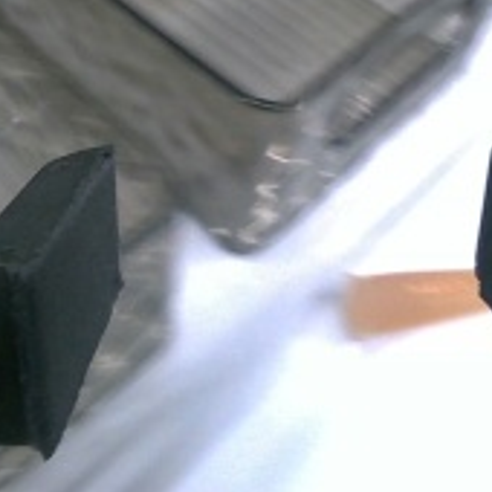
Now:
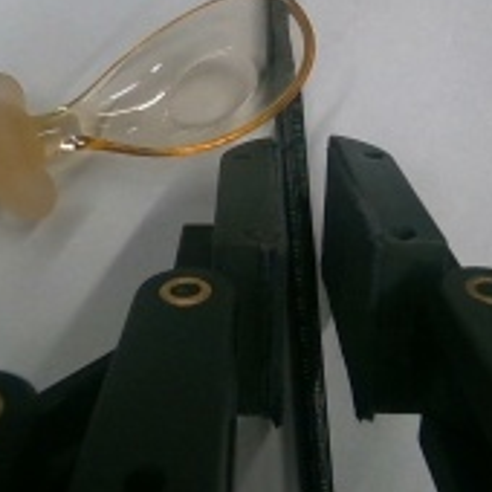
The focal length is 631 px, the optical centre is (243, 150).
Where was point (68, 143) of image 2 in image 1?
out of view
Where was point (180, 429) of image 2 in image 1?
on the gripper
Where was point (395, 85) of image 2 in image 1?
out of view
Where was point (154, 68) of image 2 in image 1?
out of view
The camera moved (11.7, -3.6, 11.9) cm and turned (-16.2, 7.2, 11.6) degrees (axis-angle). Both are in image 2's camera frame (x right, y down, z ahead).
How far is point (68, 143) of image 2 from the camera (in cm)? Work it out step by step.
Same point in image 1: out of view, so can't triangulate
Depth ~ 11.0 cm
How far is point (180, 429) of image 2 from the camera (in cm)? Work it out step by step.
Same point in image 1: it moves with the camera, so can't triangulate
Depth ~ 5.2 cm
